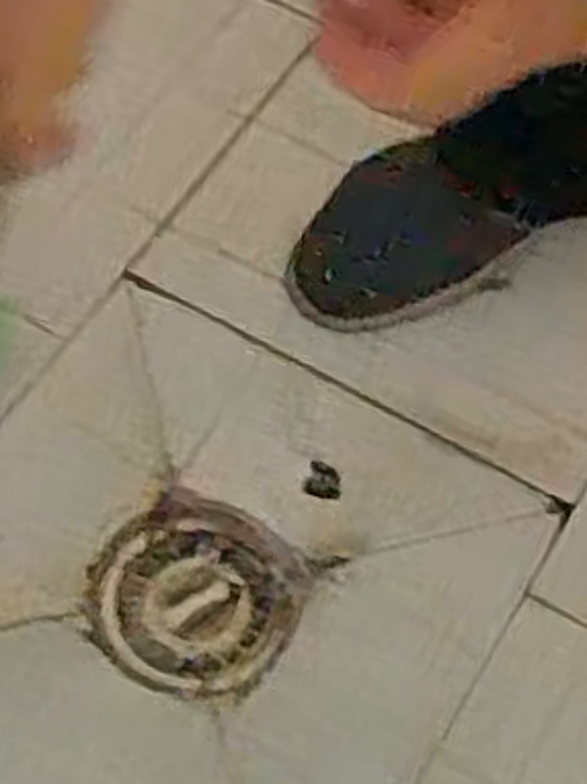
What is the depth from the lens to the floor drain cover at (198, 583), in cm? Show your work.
Edge pixels: (107, 540), (281, 655)
Real size across the line of sight ≈ 11.5 cm
Size in pixels = sqrt((281 - 107)^2 + (655 - 540)^2) = 209 px
Focal length ≈ 1250 px
Depth = focal length * real size / size in pixels = 1250 * 11.5 / 209 = 68.8 cm
